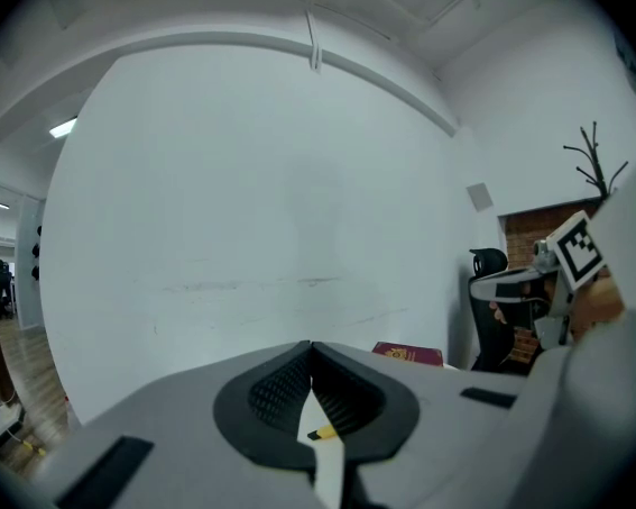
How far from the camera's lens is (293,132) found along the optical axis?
513 mm

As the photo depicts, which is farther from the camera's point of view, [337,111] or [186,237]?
[337,111]

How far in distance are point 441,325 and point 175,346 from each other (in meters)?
1.14

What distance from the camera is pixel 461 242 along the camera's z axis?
0.91 m

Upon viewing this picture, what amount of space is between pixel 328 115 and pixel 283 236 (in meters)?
0.54

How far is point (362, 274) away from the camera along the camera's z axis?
1.890 ft

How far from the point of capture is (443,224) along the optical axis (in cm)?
82.3

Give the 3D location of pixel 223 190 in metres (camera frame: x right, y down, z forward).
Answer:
(-0.262, -0.181, 0.421)

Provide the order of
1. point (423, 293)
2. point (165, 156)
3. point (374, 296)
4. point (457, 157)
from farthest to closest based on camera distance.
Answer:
point (457, 157) > point (423, 293) > point (374, 296) > point (165, 156)

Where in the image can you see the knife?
[322,433]

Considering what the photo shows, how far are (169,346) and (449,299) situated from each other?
123.3 centimetres

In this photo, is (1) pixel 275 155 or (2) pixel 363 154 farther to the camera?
(2) pixel 363 154

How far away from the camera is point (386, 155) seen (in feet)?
2.23

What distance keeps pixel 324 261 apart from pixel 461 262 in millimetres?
956

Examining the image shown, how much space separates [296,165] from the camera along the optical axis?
50.9 cm

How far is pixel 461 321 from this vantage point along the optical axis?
2.867 ft

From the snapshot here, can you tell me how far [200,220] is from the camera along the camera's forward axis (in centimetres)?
39.4

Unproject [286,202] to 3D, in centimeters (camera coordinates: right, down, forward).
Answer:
(-9.3, -15.5, 48.9)
